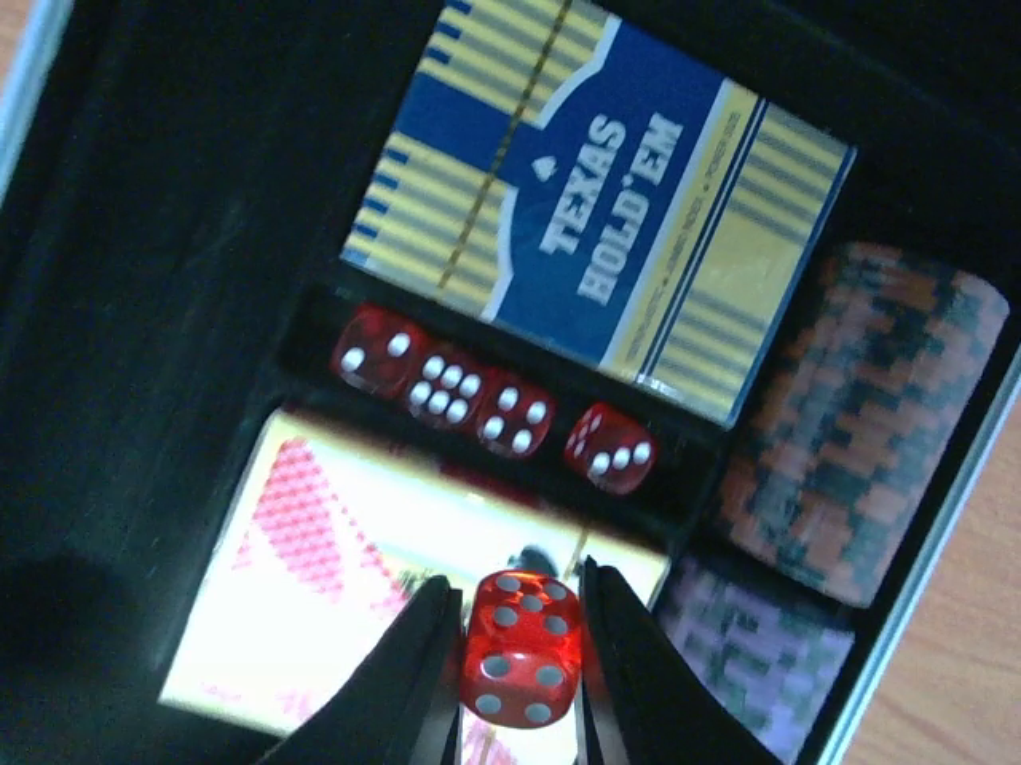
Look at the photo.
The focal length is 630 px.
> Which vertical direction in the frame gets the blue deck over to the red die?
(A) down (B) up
(A)
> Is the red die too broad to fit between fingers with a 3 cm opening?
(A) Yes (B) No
(B)
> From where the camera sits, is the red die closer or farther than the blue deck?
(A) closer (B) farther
(A)
